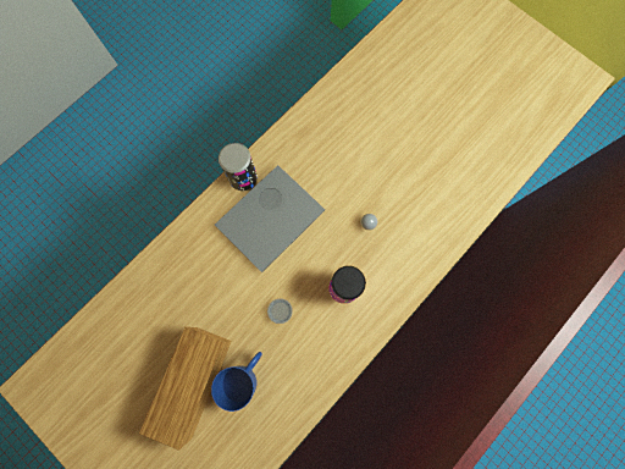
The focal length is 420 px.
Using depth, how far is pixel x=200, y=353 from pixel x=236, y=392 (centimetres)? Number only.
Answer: 12.9
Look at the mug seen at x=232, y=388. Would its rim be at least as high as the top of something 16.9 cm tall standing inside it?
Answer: no
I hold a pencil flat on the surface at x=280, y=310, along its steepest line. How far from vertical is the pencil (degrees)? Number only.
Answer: 89
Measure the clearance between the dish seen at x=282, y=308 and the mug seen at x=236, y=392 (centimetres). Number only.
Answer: 6.8
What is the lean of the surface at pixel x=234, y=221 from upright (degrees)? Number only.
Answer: 90
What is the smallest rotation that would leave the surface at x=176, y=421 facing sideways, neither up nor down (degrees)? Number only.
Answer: 90
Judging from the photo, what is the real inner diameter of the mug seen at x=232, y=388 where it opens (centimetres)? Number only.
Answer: 7.7
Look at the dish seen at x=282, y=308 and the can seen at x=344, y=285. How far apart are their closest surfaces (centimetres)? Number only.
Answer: 8.7
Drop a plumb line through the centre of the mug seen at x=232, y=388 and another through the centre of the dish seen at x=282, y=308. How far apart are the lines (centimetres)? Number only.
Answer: 16.9
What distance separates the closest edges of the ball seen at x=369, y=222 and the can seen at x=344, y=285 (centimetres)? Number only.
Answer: 10.5
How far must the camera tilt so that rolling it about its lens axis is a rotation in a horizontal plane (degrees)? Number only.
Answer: 13
